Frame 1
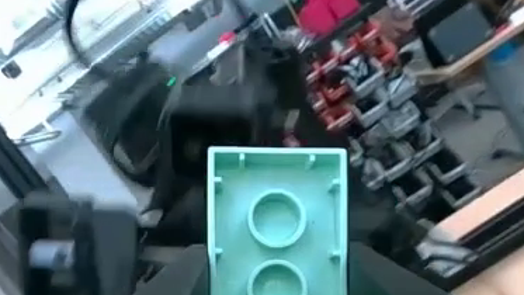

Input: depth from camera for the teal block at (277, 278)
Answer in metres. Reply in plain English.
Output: 0.10 metres, roughly.
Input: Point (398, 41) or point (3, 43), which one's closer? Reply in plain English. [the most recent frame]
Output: Point (398, 41) is closer to the camera.
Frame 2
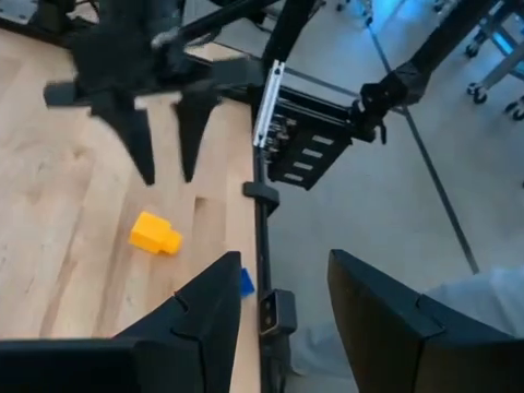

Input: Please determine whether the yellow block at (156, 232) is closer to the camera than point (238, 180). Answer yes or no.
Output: yes
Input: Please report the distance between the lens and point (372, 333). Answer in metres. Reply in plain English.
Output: That's 0.08 metres.
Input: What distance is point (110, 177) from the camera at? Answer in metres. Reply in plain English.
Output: Point (110, 177) sits about 0.46 metres away.
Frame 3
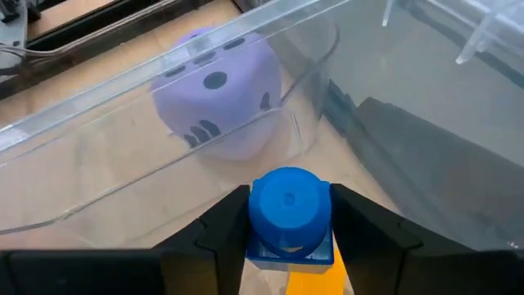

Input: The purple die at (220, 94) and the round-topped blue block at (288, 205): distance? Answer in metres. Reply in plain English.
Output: Roughly 0.11 metres in a straight line.
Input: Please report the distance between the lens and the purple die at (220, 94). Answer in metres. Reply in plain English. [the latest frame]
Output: Around 0.17 metres.
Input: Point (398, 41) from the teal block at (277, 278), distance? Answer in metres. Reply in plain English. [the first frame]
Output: Straight line: 2.38 metres.
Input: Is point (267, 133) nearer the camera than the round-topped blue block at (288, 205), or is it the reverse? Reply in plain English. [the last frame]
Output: It looks like the round-topped blue block at (288, 205) is nearer.
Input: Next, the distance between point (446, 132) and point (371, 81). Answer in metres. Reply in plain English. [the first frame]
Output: About 1.81 metres, straight-line.
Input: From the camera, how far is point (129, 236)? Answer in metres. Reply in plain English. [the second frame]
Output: 0.43 metres or so.
